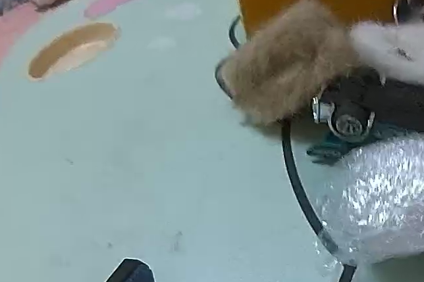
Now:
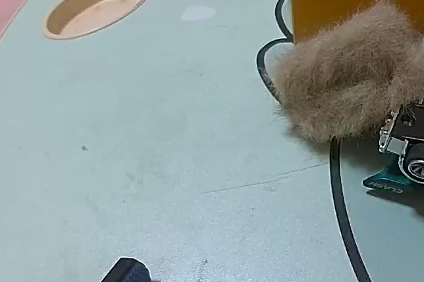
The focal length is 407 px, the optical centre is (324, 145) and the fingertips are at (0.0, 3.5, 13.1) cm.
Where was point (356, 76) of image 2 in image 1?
[287, 62]
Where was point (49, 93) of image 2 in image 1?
[36, 125]
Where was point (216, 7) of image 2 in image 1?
[177, 37]
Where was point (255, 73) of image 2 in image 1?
[214, 84]
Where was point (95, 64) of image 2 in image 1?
[75, 96]
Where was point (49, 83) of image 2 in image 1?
[35, 117]
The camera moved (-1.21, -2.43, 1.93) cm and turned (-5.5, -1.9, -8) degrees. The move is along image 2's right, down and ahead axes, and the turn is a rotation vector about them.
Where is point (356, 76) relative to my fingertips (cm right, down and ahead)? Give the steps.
Match in image 1: (287, 62)
Lens distortion: small
Corrected for the turn = (287, 62) rotated by (5.5, 1.9, 8) degrees = (315, 17)
Parallax in y = 17 - 76 = -59 px
Pixels from centre = 17 - 145 = -128 px
Depth = (focal length × move down - pixels from centre × move ahead) / parallax = (407 × (-2.43) - (-128) × 1.93) / (-59) = (-989.01 - (-247.04)) / (-59) = -741.97 / (-59) = 12.6 cm
Right of the camera = (x - centre x) × depth / focal length = (356 - 324) × 12.6 / 407 = 1.0 cm
Down from the camera = (y - centre y) × depth / focal length = (76 - 145) × 12.6 / 407 = -2.1 cm
From the fingertips = (right, down, depth) - fingertips = (1.0, -2.1, 12.6) - (0.0, 3.5, 13.1) = (1.0, -5.6, -0.5) cm
Would closing now pinch that exact spot? no
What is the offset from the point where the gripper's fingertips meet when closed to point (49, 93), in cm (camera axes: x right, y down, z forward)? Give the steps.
Match in image 1: (36, 125)
Lens distortion: significant, but it mostly cancels in the depth
Corrected for the turn = (36, 125) rotated by (5.5, 1.9, 8) degrees = (60, 48)
Parallax in y = 48 - 93 = -45 px
Pixels from centre = 48 - 145 = -97 px
Depth = (focal length × move down - pixels from centre × move ahead) / parallax = (407 × (-2.43) - (-97) × 1.93) / (-45) = (-989.01 - (-187.21)) / (-45) = -801.8 / (-45) = 17.8 cm
Right of the camera ≈ -14.5 cm
Down from the camera ≈ -2.8 cm
From the fingertips = (right, down, depth) - fingertips = (-14.5, -2.8, 17.8) - (0.0, 3.5, 13.1) = (-14.5, -6.3, 4.7) cm
Would closing now pinch that exact spot? no
